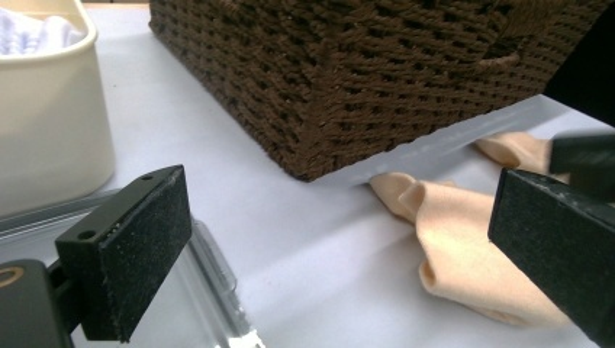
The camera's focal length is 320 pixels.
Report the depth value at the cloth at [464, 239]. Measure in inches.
5.5in
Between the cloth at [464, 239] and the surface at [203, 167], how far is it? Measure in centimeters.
14.6cm
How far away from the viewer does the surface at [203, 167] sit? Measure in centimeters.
19.1cm
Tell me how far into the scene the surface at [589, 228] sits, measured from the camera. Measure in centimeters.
5.6cm
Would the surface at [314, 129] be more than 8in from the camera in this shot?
no
